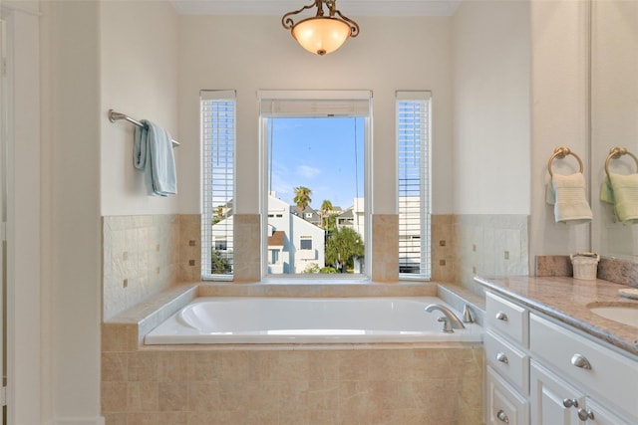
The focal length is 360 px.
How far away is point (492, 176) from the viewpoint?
223cm

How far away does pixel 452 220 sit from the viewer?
2881 mm

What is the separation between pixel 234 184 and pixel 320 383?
1676 mm

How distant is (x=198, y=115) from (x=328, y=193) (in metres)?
1.23

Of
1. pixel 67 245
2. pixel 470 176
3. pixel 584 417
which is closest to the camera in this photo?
pixel 584 417

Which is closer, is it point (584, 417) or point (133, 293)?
point (584, 417)

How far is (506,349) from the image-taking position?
155 cm

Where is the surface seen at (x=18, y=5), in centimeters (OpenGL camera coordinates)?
(-146, 101, -174)

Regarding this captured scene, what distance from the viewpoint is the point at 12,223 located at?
175cm

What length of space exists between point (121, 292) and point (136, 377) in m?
0.48

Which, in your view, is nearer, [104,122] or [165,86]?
[104,122]

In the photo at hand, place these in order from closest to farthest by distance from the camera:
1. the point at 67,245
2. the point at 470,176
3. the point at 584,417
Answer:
the point at 584,417, the point at 67,245, the point at 470,176

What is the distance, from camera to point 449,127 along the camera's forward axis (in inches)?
114

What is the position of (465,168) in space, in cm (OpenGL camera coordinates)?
(108, 32, -265)

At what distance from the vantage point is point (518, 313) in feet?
4.76

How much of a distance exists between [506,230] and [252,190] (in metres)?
1.83

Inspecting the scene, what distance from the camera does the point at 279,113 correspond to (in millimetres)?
2912

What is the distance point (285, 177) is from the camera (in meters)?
3.01

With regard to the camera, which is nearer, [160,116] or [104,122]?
[104,122]

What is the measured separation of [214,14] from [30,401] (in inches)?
110

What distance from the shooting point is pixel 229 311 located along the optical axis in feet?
8.57

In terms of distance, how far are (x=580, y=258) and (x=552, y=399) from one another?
2.68 feet

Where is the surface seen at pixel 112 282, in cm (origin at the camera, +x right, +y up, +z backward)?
(-113, -38, -195)
